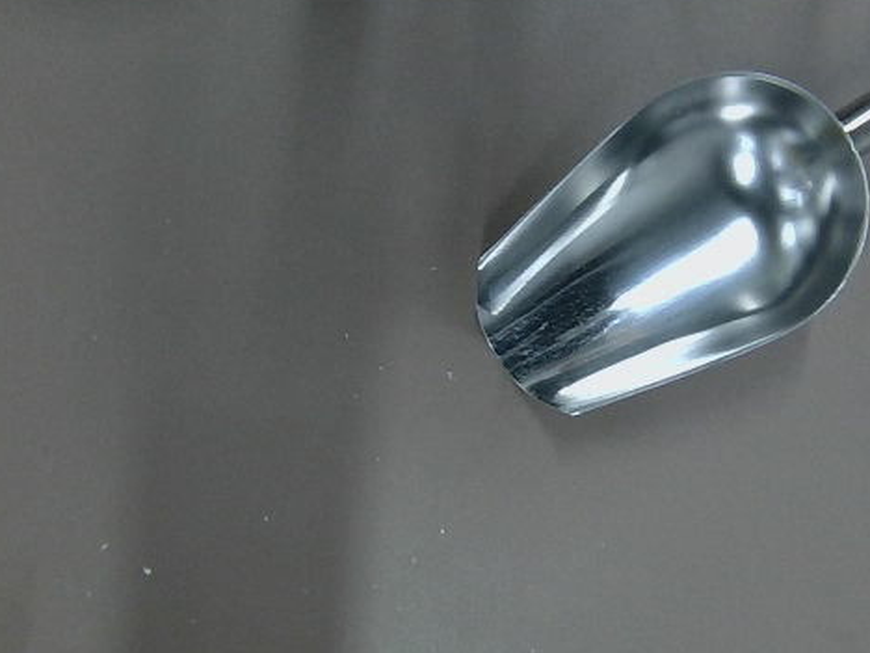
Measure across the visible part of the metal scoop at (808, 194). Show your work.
Real span ≈ 8.2 cm
Opposite edges: (720, 76), (857, 259)
Span in the image = √((857 - 720)² + (259 - 76)²) = 229 px
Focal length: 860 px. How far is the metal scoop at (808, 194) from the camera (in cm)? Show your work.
Depth = focal length · real span / span in the image = 860 · 8.2 / 229 = 30.8 cm
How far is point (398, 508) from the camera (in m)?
0.347
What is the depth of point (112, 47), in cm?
33.8
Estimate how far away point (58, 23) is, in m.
0.337
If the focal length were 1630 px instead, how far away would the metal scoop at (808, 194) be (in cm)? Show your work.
Depth = focal length · real span / span in the image = 1630 · 8.2 / 229 = 58.4 cm
